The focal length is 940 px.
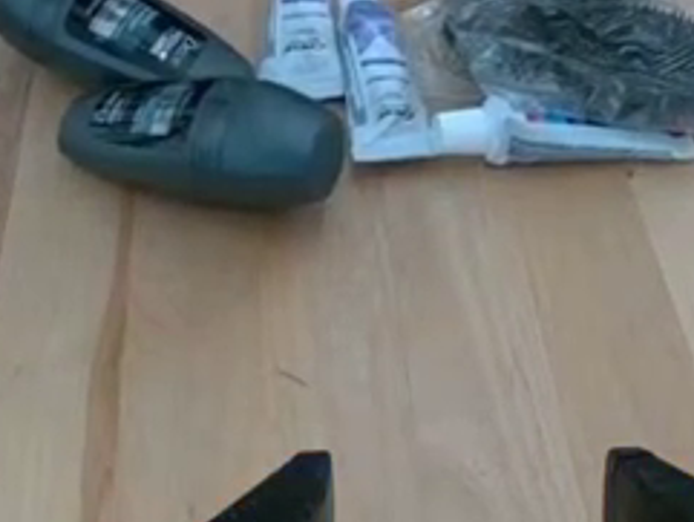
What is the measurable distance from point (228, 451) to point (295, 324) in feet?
0.169

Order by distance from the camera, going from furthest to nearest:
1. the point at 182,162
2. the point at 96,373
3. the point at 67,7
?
the point at 67,7, the point at 182,162, the point at 96,373

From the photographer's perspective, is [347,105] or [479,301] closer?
[479,301]

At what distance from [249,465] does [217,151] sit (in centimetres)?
10.9

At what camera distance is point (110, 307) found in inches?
12.74

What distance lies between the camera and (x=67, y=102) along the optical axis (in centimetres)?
39.3

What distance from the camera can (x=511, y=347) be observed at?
30.6cm

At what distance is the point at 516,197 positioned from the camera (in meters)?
0.350

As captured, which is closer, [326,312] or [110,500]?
[110,500]

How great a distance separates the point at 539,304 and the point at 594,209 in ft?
0.165

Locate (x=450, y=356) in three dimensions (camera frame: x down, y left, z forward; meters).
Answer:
(0.031, -0.034, 0.305)

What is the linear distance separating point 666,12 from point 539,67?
71mm

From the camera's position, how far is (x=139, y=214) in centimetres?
35.2

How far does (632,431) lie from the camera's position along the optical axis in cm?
28.4

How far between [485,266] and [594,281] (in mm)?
38

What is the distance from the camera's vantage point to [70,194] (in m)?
0.360

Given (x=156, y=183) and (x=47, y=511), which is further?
(x=156, y=183)

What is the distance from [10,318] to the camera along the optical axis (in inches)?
12.66

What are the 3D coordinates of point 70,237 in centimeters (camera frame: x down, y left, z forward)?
(-0.8, 10.0, 34.5)

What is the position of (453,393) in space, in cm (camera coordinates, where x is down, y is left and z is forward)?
(4.2, -3.4, 29.5)

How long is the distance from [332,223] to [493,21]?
113 mm

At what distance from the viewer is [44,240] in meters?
0.345

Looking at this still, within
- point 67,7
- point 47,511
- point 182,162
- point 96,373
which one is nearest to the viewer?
point 47,511
